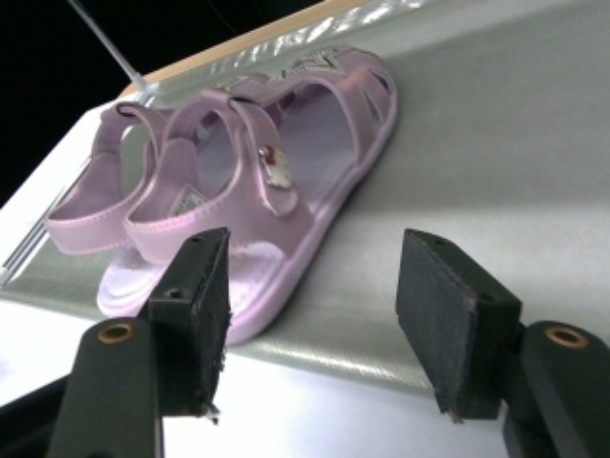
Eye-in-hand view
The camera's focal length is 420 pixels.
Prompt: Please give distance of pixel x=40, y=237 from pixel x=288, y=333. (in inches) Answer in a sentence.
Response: Pixel x=288, y=333 lies at a distance from pixel x=40, y=237 of about 11.8 inches.

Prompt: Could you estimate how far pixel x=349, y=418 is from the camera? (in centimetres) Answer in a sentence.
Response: The estimated depth of pixel x=349, y=418 from the camera is 13.5 centimetres.

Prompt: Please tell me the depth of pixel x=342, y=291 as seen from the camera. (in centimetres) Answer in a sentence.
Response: Measured from the camera, pixel x=342, y=291 is 16.5 centimetres away.

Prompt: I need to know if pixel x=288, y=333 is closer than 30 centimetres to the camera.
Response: yes

